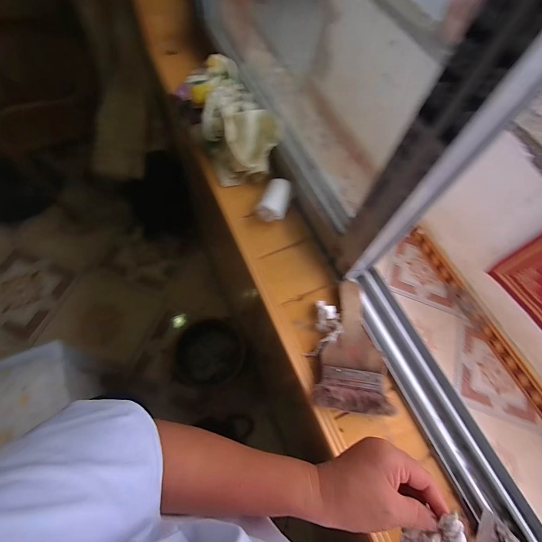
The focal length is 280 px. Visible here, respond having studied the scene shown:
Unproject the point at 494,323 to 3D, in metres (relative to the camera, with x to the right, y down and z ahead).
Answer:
(1.062, 0.249, 1.325)

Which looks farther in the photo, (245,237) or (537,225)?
(537,225)

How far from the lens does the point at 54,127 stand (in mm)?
1275

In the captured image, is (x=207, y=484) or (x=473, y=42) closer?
(x=473, y=42)

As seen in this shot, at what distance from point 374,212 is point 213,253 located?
1.146 m

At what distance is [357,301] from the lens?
44.8 centimetres

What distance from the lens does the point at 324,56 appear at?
68.57 inches

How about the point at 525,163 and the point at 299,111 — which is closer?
the point at 525,163

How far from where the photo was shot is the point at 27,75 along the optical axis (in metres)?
1.299

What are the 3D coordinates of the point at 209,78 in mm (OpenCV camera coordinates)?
(-121, -382, 552)

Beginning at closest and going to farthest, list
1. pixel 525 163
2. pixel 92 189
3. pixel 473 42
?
pixel 473 42, pixel 525 163, pixel 92 189

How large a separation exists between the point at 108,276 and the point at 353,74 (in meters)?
1.831

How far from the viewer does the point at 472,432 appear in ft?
1.272

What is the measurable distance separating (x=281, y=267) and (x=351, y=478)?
31.0cm

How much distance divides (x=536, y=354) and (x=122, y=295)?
1891 mm

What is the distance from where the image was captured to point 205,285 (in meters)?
1.408

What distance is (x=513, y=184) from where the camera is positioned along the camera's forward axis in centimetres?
107.5

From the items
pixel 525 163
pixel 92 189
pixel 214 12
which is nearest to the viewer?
pixel 214 12

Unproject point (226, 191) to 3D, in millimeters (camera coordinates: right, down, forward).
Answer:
(-88, -157, 550)

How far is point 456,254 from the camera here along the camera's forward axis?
1.428 m

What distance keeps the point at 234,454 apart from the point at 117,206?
59.70 inches

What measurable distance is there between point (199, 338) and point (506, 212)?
4.363 ft

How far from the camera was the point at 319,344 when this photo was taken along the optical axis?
420 mm
